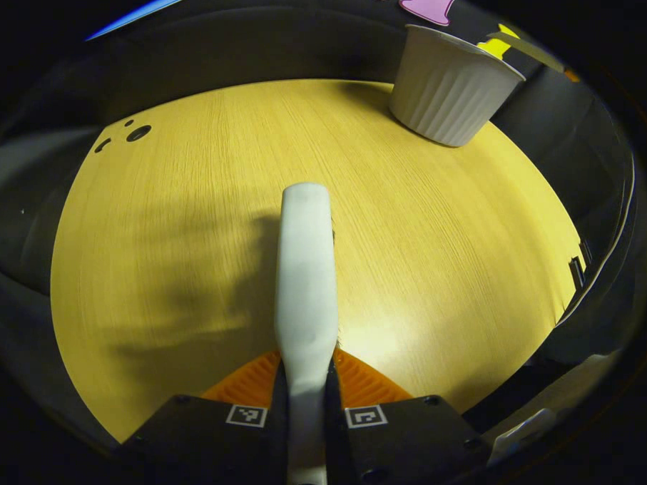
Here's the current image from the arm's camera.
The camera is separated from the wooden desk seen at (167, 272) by 16.9cm.
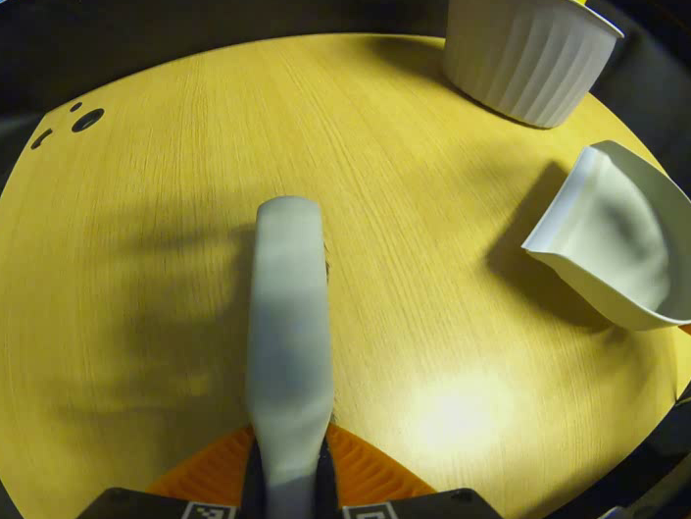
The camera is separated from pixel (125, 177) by 20.5cm.
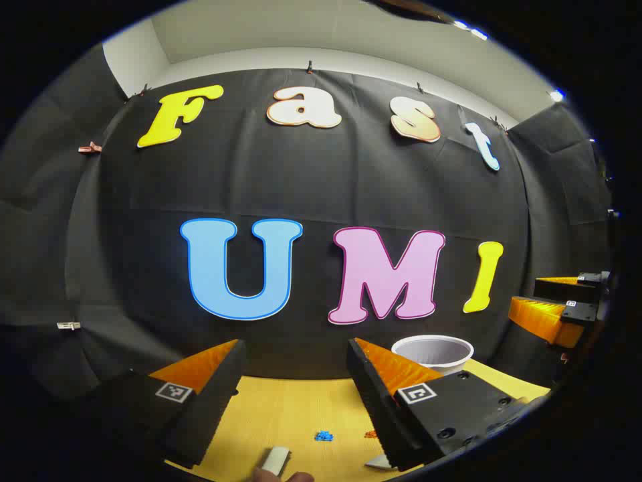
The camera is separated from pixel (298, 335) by 51.1cm.
